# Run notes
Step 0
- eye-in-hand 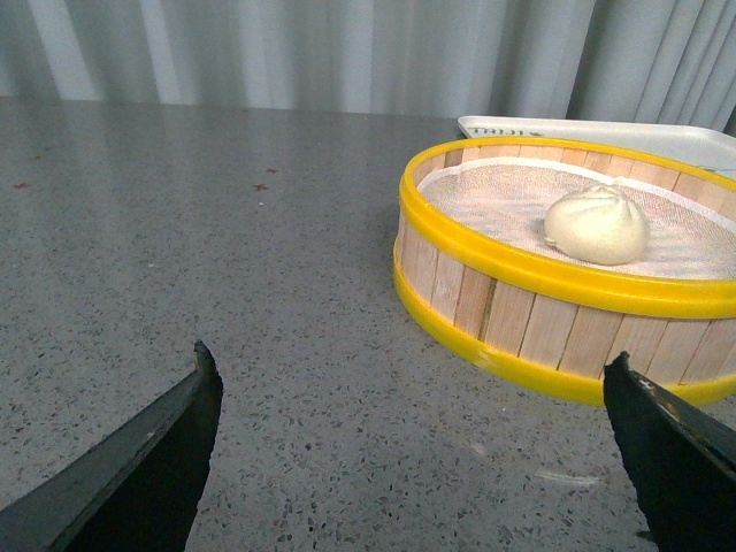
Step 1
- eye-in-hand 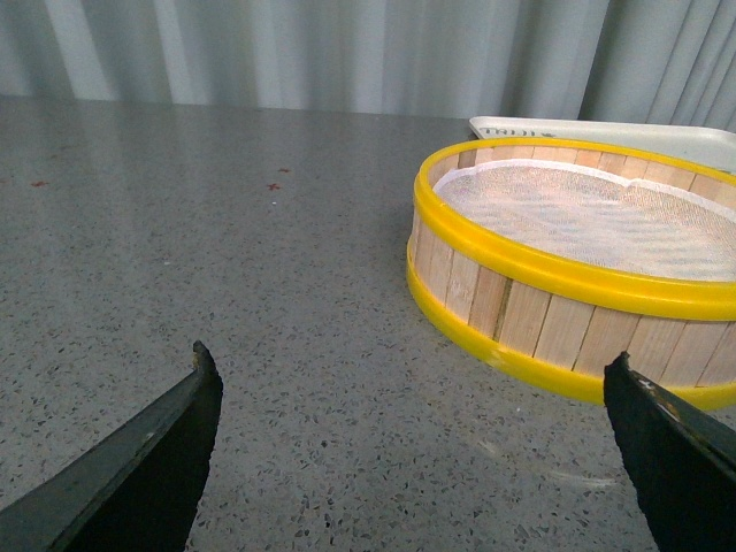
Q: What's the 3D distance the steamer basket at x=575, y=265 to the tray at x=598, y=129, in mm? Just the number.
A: 568
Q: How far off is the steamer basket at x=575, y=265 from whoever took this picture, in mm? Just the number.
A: 186
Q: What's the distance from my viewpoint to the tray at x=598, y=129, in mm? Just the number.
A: 651
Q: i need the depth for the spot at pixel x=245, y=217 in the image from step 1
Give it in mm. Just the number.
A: 365
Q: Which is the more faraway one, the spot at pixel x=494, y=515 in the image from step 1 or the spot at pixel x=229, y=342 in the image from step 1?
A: spot at pixel x=229, y=342 in the image from step 1
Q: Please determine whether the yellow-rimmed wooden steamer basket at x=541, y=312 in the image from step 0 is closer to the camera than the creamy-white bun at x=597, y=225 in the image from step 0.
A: Yes
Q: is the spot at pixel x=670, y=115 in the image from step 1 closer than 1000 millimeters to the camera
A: Yes
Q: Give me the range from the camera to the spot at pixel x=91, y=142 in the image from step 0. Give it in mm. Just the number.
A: 522
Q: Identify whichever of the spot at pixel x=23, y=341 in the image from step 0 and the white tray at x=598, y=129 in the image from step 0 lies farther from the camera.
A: white tray at x=598, y=129 in the image from step 0
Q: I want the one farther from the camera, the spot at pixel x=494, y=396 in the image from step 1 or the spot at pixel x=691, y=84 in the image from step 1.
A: spot at pixel x=691, y=84 in the image from step 1
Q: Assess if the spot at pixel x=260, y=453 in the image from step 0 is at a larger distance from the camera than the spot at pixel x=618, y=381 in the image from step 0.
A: Yes
